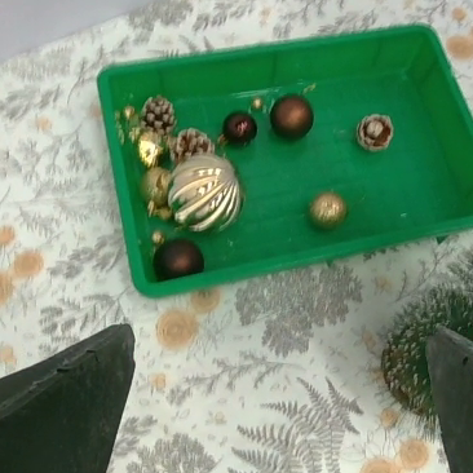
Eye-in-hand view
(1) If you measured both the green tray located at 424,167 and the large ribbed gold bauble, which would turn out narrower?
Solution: The large ribbed gold bauble
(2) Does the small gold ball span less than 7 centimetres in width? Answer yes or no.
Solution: Yes
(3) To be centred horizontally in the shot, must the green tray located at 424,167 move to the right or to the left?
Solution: Left
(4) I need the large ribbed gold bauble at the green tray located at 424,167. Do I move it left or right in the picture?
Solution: Right
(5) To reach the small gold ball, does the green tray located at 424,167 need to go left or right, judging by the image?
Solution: Left
